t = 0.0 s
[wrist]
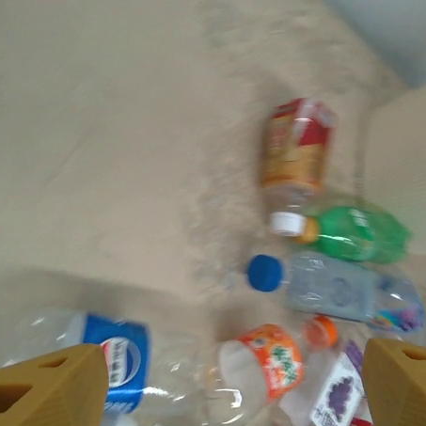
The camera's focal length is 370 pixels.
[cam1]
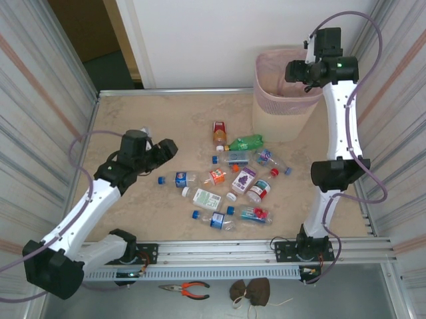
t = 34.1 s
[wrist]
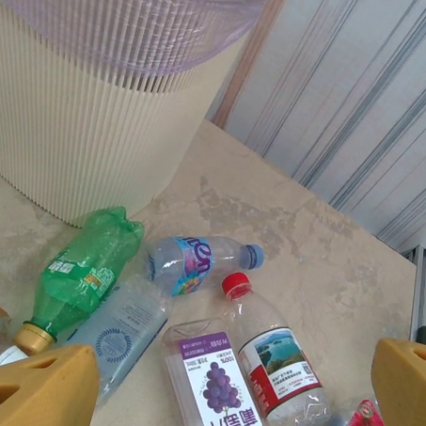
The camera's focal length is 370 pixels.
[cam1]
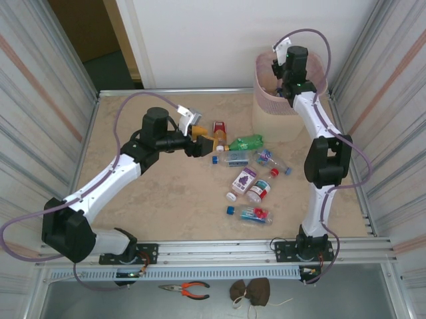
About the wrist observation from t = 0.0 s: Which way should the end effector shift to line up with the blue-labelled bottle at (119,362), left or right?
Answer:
left
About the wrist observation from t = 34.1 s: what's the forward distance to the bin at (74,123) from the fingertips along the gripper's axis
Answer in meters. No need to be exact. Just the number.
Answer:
0.26
